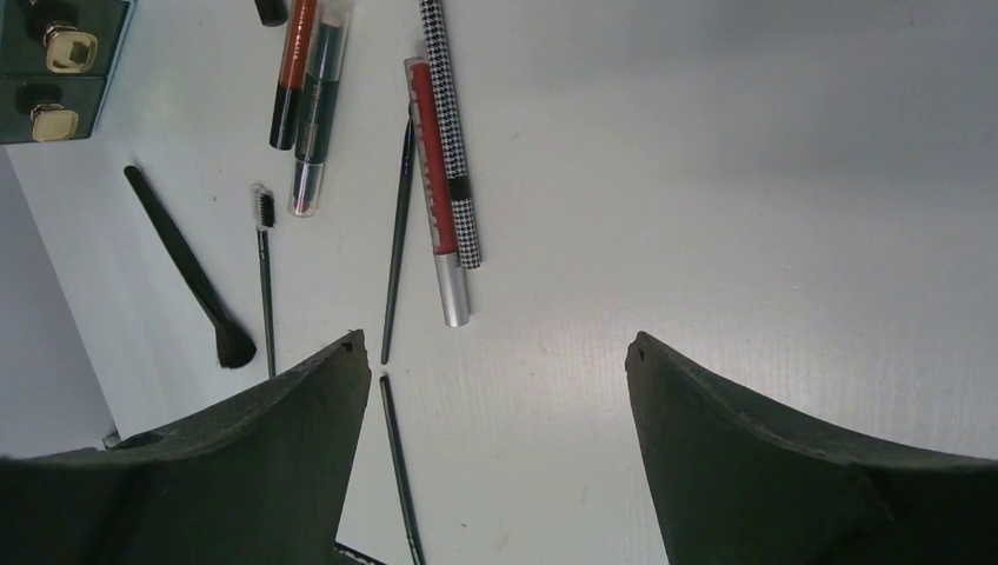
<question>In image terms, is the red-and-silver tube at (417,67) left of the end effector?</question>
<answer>yes</answer>
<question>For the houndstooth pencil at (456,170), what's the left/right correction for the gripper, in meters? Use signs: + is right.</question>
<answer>-0.021</answer>
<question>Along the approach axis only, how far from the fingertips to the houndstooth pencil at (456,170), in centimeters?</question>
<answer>11.2</answer>
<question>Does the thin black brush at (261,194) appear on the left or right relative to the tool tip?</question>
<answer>left</answer>
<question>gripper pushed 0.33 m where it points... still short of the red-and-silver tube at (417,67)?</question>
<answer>no</answer>
